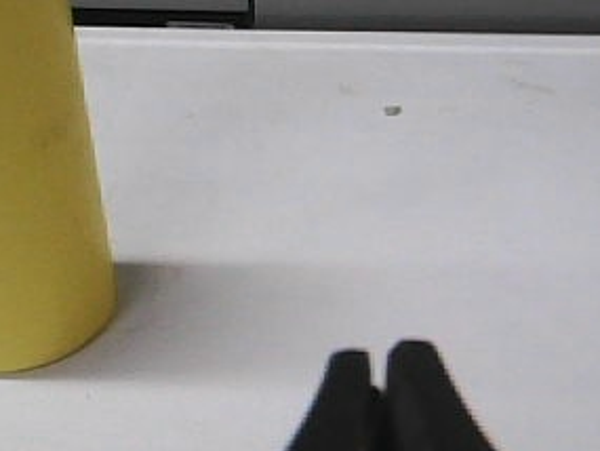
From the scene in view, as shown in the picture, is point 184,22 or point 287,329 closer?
point 287,329

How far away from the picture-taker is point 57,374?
36.0 centimetres

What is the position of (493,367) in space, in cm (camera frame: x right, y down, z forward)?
(6.6, 4.8, 35.5)

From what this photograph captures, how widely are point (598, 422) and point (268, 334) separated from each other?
11.7 centimetres

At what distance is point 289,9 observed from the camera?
58.6cm

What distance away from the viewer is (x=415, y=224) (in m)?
0.425

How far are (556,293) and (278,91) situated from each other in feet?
0.651

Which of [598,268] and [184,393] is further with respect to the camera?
[598,268]

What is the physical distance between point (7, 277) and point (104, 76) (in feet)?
0.732

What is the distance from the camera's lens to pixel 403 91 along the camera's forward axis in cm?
52.0

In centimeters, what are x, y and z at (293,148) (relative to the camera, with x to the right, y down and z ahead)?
(-0.3, -3.5, 47.8)

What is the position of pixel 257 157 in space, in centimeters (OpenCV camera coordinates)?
(-1.9, -3.1, 47.2)

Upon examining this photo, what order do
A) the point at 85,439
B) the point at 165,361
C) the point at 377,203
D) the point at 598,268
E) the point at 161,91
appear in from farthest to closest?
the point at 161,91 > the point at 377,203 > the point at 598,268 > the point at 165,361 > the point at 85,439

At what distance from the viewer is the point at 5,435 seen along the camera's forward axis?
339 mm

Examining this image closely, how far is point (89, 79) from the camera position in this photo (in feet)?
1.772

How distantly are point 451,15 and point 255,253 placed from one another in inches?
9.22

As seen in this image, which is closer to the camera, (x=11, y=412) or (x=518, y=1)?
(x=11, y=412)

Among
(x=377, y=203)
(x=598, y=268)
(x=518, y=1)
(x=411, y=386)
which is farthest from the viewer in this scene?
(x=518, y=1)

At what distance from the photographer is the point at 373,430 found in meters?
0.094

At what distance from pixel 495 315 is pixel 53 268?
155 mm

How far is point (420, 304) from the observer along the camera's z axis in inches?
15.10

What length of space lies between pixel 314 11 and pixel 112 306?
10.36 inches

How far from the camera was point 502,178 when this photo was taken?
452mm
